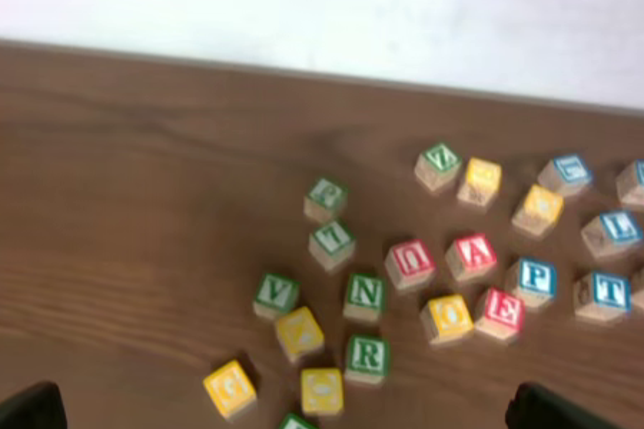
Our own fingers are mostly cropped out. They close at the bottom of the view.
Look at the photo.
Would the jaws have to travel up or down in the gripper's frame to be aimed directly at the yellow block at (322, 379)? down
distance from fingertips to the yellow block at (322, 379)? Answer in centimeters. 27.2 centimetres
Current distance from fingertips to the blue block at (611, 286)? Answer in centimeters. 40.6 centimetres
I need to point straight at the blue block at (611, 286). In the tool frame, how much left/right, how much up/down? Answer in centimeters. 27.9 centimetres to the right, 13.1 centimetres down
